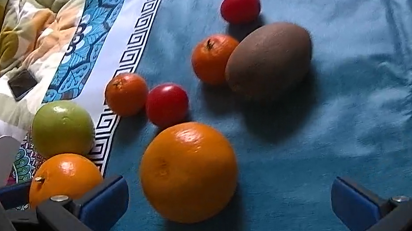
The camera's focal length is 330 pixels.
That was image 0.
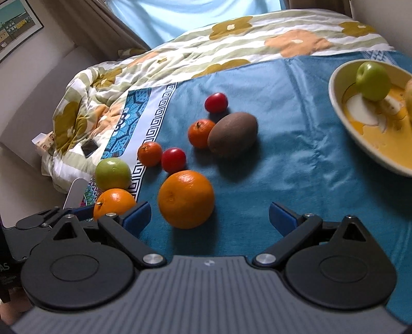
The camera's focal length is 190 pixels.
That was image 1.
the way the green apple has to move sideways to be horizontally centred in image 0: right.
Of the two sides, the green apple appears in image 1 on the left.
